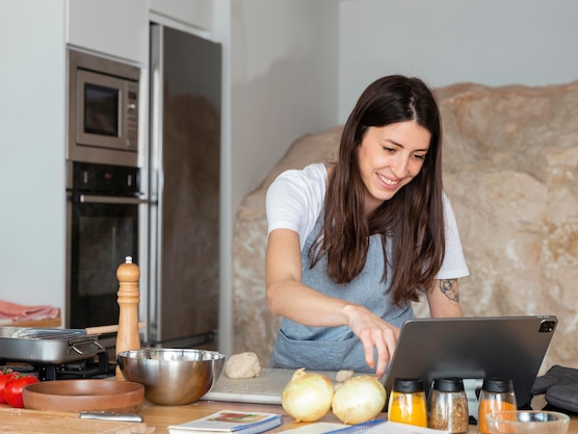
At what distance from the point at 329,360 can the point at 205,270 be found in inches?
76.5

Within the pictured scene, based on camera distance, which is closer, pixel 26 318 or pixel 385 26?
pixel 26 318

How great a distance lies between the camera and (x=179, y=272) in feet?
12.9

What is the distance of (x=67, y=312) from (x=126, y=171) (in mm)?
631

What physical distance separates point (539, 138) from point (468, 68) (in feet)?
3.13

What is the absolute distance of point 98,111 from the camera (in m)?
3.50

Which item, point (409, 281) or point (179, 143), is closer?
point (409, 281)

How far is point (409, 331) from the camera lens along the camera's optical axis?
4.65 feet

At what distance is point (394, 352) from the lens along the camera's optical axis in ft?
4.75

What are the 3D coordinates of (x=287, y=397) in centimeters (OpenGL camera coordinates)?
(0, -29, -150)

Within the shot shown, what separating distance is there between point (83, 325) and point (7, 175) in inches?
23.9

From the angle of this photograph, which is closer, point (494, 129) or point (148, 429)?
point (148, 429)

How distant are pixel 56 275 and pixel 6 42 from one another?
850 mm

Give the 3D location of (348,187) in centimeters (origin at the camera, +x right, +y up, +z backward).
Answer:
(14, 7, -221)

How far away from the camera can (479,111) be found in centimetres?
429

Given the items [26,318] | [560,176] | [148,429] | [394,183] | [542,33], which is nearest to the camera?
[148,429]

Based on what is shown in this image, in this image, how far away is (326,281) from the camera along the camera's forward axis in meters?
2.27

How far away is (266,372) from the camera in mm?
2002

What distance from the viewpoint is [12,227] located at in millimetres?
3379

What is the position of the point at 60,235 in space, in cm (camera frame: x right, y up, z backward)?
(-80, -7, -331)

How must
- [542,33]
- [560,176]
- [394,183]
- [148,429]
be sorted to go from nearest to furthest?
[148,429] < [394,183] < [560,176] < [542,33]

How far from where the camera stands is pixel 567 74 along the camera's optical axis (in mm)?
4657

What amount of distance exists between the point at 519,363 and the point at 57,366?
0.85 metres
